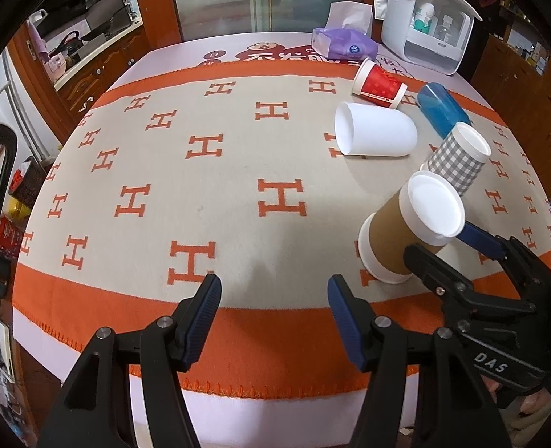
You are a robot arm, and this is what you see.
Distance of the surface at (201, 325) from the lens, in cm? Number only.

8

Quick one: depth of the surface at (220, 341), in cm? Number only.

16

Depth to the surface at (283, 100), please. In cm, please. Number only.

31

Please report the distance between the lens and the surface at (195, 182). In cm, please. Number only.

24

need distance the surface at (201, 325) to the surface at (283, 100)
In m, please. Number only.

0.32

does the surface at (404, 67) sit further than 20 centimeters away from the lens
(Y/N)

Y

